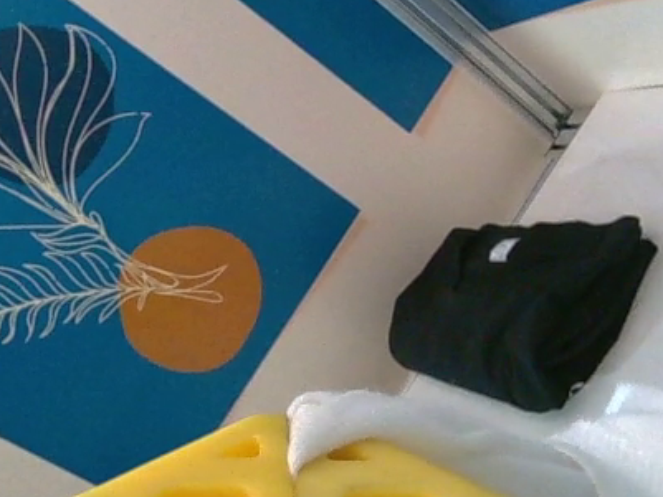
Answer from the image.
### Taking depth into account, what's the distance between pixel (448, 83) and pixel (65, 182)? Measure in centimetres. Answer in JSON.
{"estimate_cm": 44.8}

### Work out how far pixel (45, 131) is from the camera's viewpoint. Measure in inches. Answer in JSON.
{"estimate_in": 24.7}

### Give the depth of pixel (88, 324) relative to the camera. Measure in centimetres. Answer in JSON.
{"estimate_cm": 66.4}

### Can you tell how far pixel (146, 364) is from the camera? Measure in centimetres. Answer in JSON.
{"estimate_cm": 69.0}

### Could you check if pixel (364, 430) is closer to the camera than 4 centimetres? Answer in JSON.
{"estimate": false}

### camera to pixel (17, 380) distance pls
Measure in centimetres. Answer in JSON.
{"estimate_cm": 64.7}

